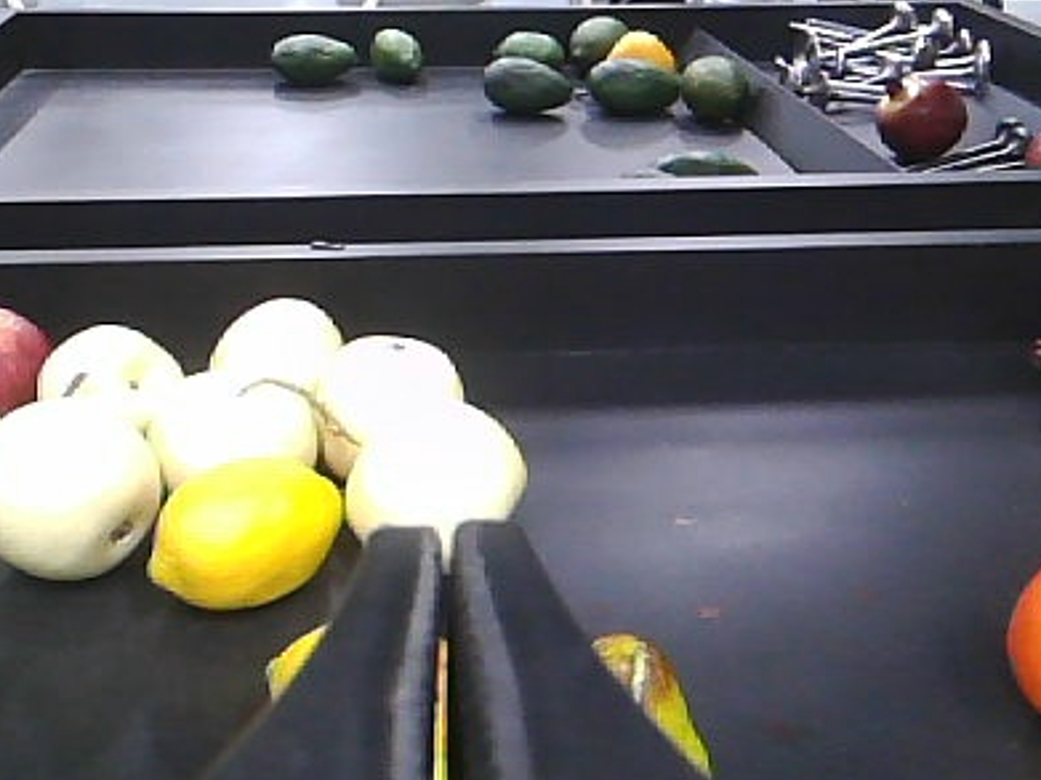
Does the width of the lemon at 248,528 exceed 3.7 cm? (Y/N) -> Y.
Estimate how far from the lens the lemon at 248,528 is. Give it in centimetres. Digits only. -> 57.8
